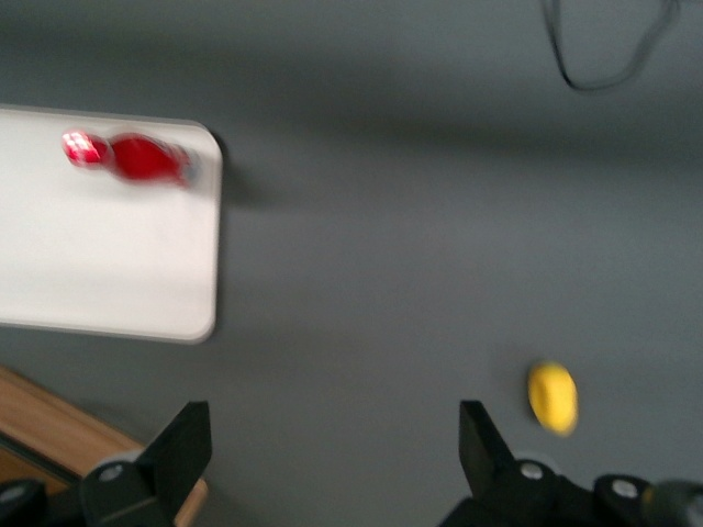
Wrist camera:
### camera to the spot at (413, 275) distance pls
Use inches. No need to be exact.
21

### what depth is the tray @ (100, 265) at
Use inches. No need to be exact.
21

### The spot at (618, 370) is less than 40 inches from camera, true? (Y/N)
Y

